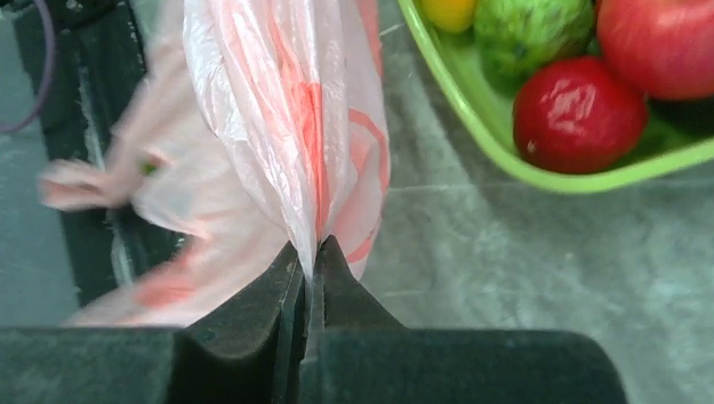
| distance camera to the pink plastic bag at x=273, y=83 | 0.136 meters |
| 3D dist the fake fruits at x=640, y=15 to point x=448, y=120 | 0.148 meters |
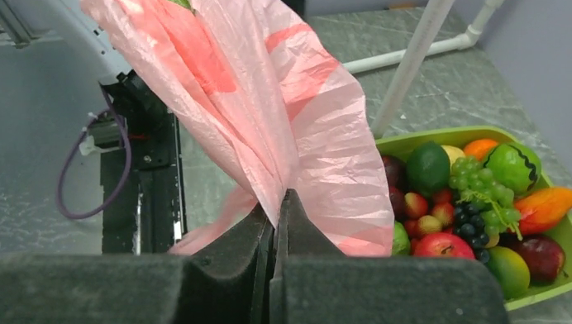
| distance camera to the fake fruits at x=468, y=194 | 0.507 meters |
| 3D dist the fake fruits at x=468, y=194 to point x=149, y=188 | 0.498 meters |
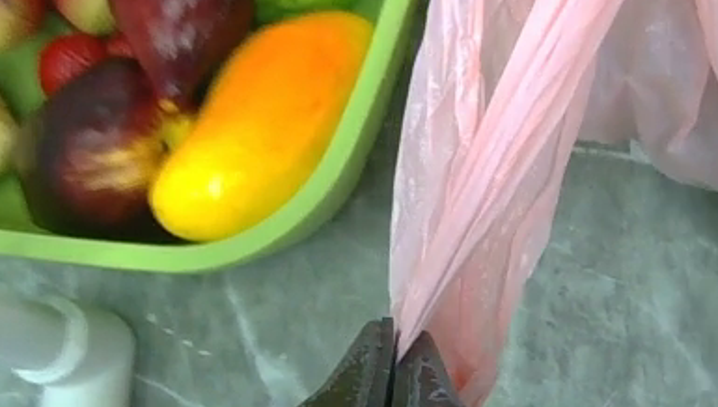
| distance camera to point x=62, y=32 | 0.372 meters |
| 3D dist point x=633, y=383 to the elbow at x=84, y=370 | 0.210 meters |
